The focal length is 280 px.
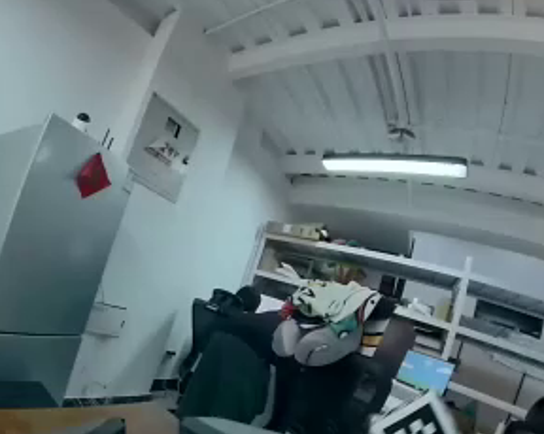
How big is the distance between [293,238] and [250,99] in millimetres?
1488

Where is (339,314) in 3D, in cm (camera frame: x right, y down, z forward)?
(22.9, 30.1, 94.5)

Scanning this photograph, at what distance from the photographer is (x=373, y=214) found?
3.803 m

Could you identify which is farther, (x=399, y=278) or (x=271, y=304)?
(x=399, y=278)

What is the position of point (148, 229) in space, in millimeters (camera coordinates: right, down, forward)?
(-786, 59, 1757)

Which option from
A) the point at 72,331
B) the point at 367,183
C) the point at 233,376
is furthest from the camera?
the point at 367,183

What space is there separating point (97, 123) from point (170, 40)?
0.823 meters

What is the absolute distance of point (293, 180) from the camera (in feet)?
13.920

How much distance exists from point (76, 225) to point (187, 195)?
1149 mm

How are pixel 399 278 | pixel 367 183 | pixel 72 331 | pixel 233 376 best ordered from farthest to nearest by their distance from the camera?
pixel 367 183, pixel 399 278, pixel 233 376, pixel 72 331

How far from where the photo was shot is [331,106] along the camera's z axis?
2918 millimetres

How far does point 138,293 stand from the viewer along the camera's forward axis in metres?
1.700

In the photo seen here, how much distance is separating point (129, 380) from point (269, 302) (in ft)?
4.091

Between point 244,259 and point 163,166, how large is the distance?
5.167 feet

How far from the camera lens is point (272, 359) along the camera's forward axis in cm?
125.8

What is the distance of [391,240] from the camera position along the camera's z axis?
4.034 m

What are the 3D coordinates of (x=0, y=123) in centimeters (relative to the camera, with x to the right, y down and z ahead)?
(-129.3, -59.0, 103.4)

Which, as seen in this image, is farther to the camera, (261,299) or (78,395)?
(261,299)

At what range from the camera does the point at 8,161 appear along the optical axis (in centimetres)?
83.2

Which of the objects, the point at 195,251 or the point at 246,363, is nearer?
the point at 246,363

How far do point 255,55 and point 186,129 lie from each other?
0.859 meters

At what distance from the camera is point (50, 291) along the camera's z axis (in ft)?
2.761

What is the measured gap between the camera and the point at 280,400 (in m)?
1.172
